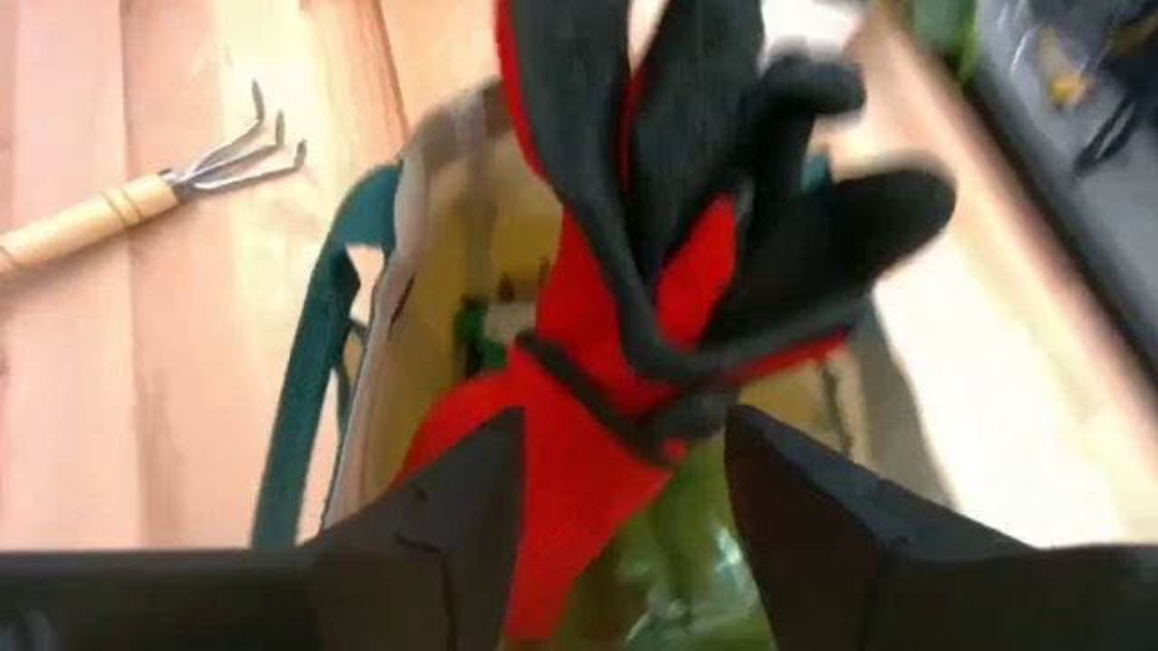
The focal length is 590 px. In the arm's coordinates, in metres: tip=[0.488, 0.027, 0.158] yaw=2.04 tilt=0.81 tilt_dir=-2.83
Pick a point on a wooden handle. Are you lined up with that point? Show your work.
Wooden handle: at (33, 245)
Going straight down, the gripper lands at: (604, 458)
Offset right in the image ≈ -0.223 m
Offset up in the image ≈ 0.105 m
Image right, in the arm's axes = (cos(yaw), sin(yaw)) = (cos(2.04), sin(2.04)) = (-0.452, 0.892)
Image up, in the arm's axes = (-sin(yaw), cos(yaw)) = (-0.892, -0.452)
Move = offset right × image right + offset up × image up = -0.223 × (-0.452, 0.892) + 0.105 × (-0.892, -0.452) = (0.007, -0.246) m
Target = tip + move = (0.488, 0.027) + (0.007, -0.246) = (0.495, -0.219) m
Distance to move = √(0.007² + (-0.246)²) = 0.246 m
Lined up (within 0.02 m)? 0.246 ≥ 0.02, so no
